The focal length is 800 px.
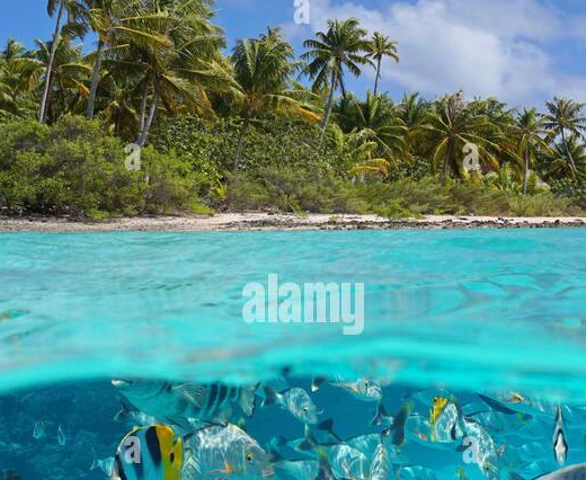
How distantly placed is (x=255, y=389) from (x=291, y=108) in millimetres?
38375

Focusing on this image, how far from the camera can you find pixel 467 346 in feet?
28.9

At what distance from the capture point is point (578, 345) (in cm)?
826

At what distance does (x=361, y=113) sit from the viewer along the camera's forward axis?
59960mm

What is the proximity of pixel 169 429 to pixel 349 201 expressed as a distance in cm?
3803

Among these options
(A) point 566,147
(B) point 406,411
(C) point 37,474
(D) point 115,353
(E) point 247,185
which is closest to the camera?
(B) point 406,411

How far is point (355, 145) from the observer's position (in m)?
52.4

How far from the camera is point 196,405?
10302 mm

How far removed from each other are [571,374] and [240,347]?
381 cm

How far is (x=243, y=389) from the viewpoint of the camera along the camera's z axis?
10.5 meters

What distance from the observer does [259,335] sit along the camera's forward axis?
862 centimetres

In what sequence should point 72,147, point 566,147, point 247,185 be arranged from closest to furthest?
1. point 72,147
2. point 247,185
3. point 566,147

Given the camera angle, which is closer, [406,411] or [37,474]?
[406,411]

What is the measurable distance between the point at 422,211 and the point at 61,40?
21.3 m

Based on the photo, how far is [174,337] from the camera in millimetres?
8580

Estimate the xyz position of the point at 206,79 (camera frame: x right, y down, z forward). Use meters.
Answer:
(-4.58, -8.38, 44.45)

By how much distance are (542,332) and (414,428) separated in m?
2.99

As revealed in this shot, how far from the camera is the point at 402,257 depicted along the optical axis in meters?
14.4

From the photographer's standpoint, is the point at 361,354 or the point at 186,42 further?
the point at 186,42

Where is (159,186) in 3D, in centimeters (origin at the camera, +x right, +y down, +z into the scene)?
(-550, -211, 3373)

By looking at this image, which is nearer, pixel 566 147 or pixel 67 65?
pixel 67 65

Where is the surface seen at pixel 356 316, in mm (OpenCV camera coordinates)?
(727, 874, 9048)

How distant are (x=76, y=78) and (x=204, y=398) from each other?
133 ft
